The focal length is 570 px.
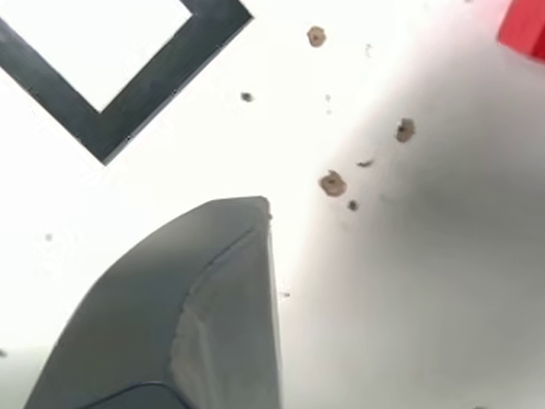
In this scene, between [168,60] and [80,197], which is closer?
[168,60]

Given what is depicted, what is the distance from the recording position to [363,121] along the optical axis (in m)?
0.25

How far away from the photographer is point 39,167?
27.0 cm

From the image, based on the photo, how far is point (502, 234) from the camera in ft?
0.88

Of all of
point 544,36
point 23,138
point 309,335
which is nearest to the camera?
point 544,36

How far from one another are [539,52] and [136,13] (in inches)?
6.11

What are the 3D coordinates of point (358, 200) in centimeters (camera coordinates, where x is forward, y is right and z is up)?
(26.6, 4.0, 0.1)

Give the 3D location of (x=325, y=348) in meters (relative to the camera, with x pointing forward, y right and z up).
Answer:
(0.302, 0.029, -0.078)

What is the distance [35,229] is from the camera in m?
0.28

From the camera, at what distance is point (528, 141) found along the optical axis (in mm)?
249

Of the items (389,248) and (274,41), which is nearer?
(274,41)

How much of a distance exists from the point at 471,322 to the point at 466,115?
10.9 centimetres

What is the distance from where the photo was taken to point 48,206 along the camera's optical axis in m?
0.28

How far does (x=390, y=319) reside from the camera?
0.29m

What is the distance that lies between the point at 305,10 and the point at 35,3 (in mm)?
112

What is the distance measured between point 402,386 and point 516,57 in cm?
17.9

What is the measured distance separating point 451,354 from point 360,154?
0.12 m

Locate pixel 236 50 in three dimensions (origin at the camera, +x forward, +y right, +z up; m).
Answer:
(0.242, -0.015, 0.064)

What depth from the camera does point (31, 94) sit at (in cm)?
25.6

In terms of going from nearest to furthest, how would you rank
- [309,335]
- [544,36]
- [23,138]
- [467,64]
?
[544,36], [467,64], [23,138], [309,335]

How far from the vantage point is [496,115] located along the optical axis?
0.25 metres

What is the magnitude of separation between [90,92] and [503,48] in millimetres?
175

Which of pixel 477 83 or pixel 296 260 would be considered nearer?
pixel 477 83
